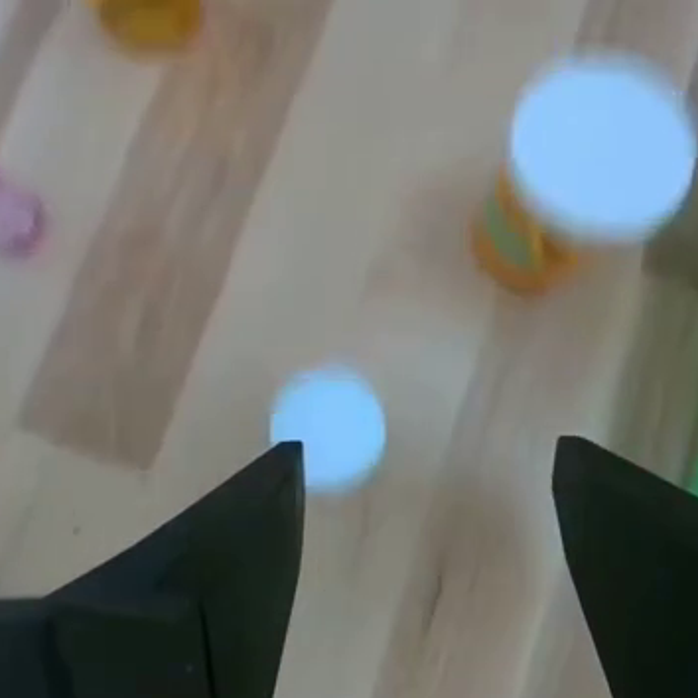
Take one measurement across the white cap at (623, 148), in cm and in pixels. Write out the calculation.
Actual size: about 4.2 cm
Edges: (509, 148), (697, 148)
Size in pixels = 697 - 509 = 188 px
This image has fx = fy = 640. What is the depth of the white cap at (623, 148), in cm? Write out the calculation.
Depth = focal length * actual size / size in pixels = 640 * 4.2 / 188 = 14.3 cm
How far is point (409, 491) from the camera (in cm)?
19.5
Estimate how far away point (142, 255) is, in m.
0.20
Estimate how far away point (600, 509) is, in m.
0.09
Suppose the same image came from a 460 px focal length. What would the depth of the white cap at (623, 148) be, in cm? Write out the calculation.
Depth = focal length * actual size / size in pixels = 460 * 4.2 / 188 = 10.3 cm
